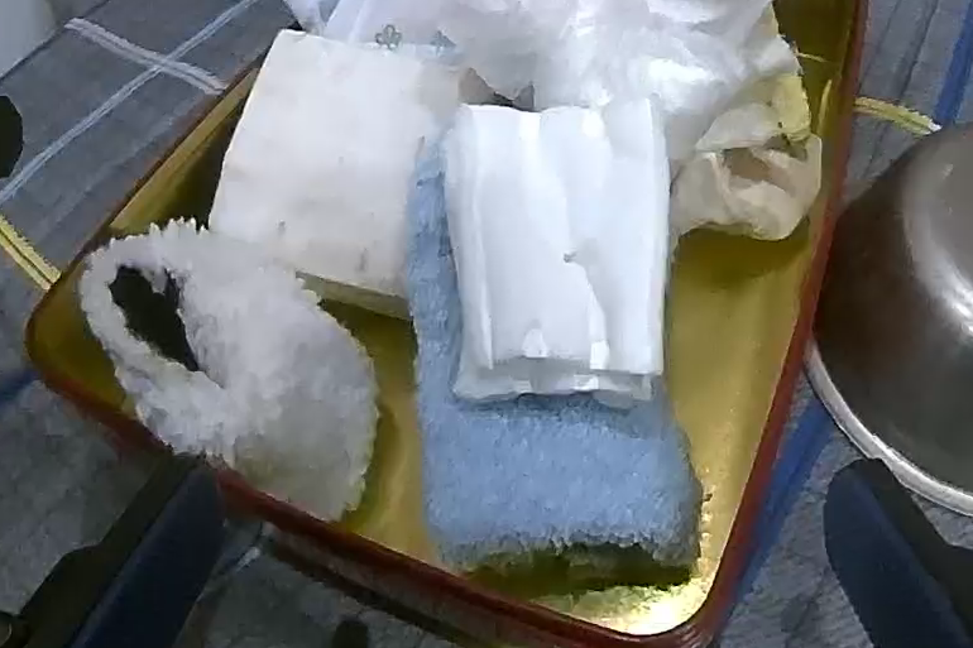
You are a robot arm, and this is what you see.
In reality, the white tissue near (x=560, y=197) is 0.04 m wide.
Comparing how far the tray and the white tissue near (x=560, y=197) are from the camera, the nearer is the white tissue.
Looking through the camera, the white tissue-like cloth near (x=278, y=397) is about 0.15 m away.
